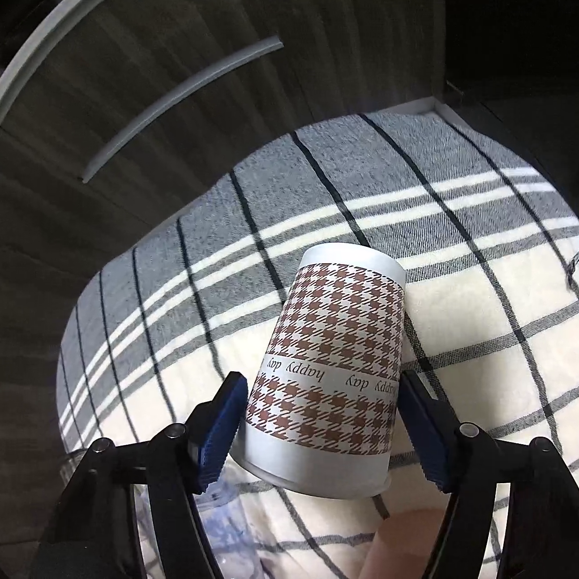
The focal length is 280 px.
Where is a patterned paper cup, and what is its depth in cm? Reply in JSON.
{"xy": [315, 432], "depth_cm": 8.1}
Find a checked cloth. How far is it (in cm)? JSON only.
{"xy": [514, 343], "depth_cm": 13.3}
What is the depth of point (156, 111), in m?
0.423
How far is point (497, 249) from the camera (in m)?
0.146
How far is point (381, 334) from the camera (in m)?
0.099
